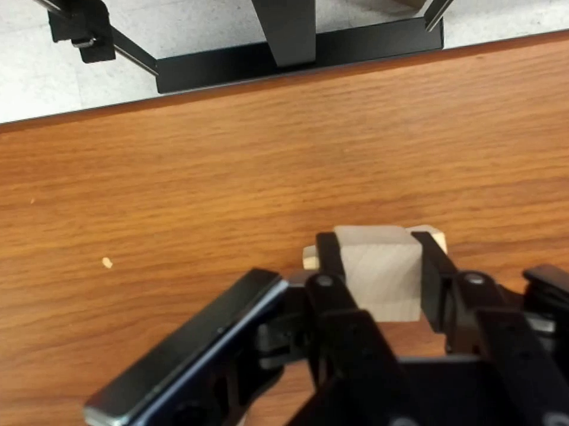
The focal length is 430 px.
How far does the tiny chip at (106,262) lie from the point of view of this shot? Measure in centimetres. Answer: 22.7 centimeters
Depth order question: does the cube at (380,278) come after point (331,404) going away from the camera? Write 1 for yes and 0 for no. Answer: 1
Point (47,47) is less than 200 centimeters from camera, true? Write 1 for yes and 0 for no. Answer: 1
Determine the distance from the tiny chip at (106,262) to the cube at (380,278). Measure in centimetres. Answer: 14.3 centimeters
Work out how far point (402,196) is from the camera's viewpoint. Measure in centimetres. Answer: 21.0 centimeters
Range to point (193,97)? Measure in centimetres. Answer: 21.5 centimeters
How far is point (396,128) from where the picture was taken? Measure in centimetres. Answer: 20.7 centimeters
From the camera, how far is point (322,171)? Measure in centimetres. Answer: 21.2 centimeters
